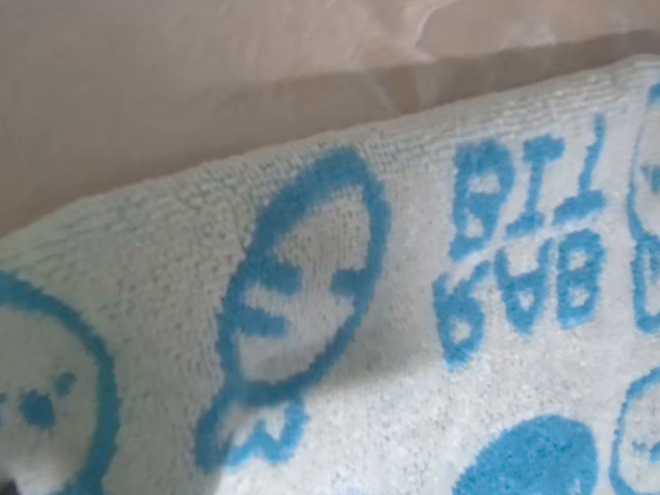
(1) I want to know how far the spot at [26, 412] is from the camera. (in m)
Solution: In camera coordinates, the spot at [26, 412] has a depth of 0.091 metres.
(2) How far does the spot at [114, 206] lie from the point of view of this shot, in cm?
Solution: Seen from the camera, the spot at [114, 206] lies at a depth of 9.3 centimetres.
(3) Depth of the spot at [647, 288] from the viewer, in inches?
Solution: Measured from the camera, the spot at [647, 288] is 6.3 inches away.
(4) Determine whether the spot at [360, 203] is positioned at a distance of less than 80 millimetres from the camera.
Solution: No
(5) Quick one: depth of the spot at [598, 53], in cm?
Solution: From the lens, the spot at [598, 53] is about 14.2 centimetres away.
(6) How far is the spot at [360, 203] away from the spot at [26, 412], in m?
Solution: Going straight from the spot at [360, 203] to the spot at [26, 412] covers 0.072 metres.
